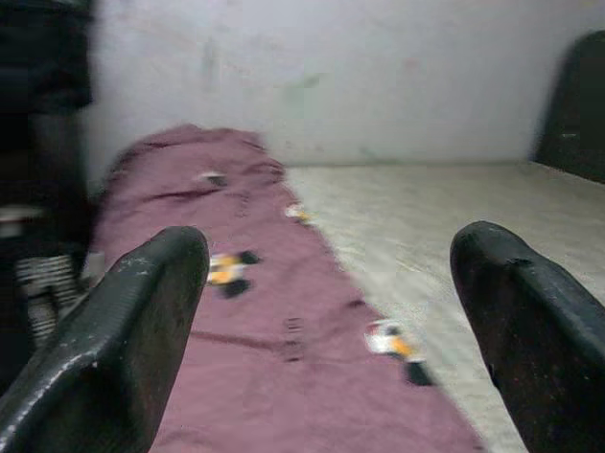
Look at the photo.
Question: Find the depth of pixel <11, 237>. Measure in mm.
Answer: 913

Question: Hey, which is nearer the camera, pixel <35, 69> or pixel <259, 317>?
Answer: pixel <259, 317>

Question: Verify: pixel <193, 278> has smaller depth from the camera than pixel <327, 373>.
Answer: Yes.

